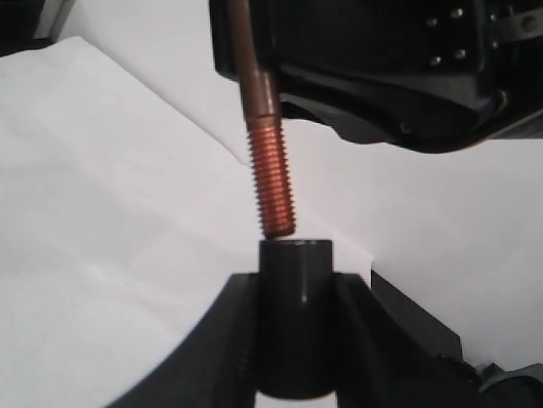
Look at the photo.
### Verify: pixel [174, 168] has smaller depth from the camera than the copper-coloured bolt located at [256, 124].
nope

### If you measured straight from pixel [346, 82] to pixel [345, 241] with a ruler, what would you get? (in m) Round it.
approx. 0.69 m

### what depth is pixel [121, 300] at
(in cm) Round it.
approx. 48 cm

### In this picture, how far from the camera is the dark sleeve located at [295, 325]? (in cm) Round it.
approx. 11 cm

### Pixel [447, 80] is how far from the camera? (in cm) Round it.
approx. 14 cm

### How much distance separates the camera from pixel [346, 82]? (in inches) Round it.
approx. 5 in

